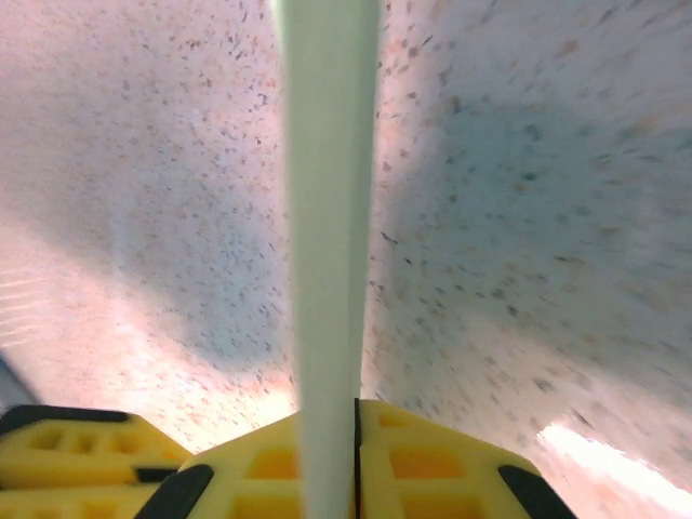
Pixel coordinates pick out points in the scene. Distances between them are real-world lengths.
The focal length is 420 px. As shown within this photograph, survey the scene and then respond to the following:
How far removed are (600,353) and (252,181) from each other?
0.132m

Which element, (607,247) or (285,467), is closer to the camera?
(285,467)

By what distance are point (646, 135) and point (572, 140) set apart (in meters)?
0.014

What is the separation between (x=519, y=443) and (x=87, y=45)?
0.290 metres

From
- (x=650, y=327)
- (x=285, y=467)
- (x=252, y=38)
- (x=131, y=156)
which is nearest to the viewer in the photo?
(x=285, y=467)

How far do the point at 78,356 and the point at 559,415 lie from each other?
34.8 cm

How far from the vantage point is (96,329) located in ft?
0.976

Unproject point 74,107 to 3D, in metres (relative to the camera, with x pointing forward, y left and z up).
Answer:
(0.262, 0.171, 0.098)

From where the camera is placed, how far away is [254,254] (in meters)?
0.177

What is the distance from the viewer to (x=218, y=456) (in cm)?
6.5

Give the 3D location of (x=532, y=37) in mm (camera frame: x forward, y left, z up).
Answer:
(100, -44, 54)

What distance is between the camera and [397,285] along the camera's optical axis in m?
0.136

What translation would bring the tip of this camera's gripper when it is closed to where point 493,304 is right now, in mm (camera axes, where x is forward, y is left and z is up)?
(24, -39, 23)

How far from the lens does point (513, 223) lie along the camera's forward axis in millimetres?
110

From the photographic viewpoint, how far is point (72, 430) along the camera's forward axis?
138 millimetres

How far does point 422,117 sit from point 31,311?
16.63 inches

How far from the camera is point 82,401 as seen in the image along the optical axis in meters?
0.342

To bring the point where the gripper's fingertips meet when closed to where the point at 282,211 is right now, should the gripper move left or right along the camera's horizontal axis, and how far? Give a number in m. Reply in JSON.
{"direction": "left", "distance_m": 0.026}

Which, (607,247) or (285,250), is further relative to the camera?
(285,250)

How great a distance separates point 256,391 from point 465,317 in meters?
0.111

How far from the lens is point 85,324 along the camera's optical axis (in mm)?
310

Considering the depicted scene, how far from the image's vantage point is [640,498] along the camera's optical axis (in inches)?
4.02

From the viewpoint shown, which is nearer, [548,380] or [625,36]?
[625,36]

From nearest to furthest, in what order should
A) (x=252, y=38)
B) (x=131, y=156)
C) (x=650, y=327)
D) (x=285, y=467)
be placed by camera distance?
(x=285, y=467) < (x=650, y=327) < (x=252, y=38) < (x=131, y=156)

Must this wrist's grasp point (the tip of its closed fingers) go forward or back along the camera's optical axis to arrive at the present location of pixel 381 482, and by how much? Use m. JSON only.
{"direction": "back", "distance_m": 0.035}

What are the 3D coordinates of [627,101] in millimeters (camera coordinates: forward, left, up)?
(91, -61, 35)

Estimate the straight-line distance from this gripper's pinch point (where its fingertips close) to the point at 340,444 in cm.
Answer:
2.5
